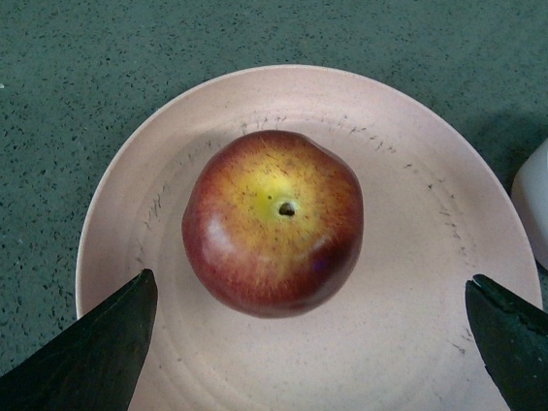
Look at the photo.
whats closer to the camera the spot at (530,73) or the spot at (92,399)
Should be the spot at (92,399).
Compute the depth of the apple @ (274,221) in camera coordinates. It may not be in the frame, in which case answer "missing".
It's about 0.13 meters away.
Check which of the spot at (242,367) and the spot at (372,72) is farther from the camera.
Probably the spot at (372,72).
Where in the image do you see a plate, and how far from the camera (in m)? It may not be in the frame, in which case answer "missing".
(420,259), 0.21 meters
